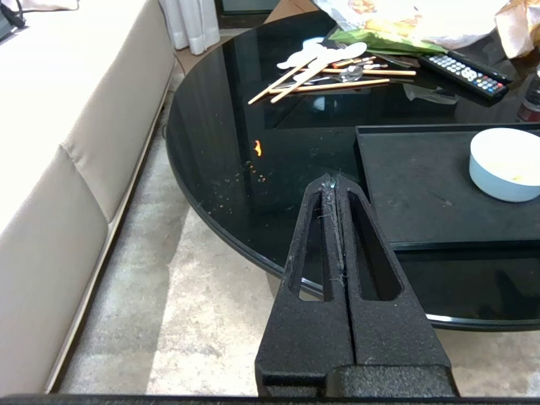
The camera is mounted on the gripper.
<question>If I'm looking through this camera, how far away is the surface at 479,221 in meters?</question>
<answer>About 0.457 m.</answer>
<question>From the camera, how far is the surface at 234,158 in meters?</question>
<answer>About 0.584 m.</answer>
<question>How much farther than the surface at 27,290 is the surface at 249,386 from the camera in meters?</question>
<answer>About 0.169 m.</answer>
